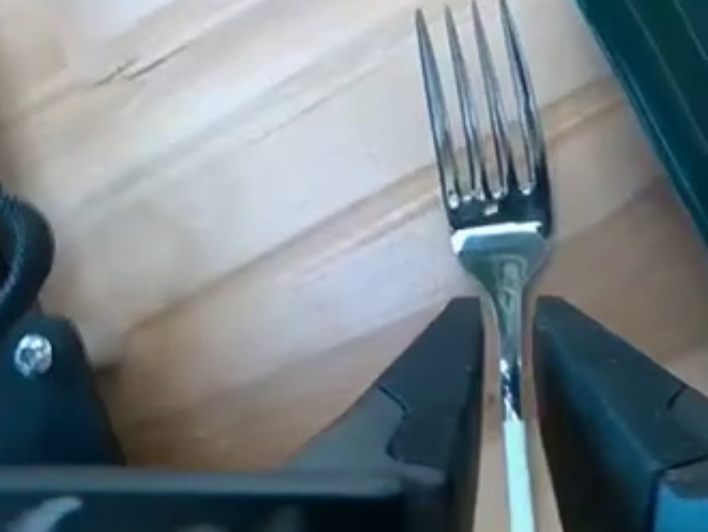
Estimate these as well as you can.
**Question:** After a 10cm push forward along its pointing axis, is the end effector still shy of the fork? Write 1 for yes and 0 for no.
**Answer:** 0

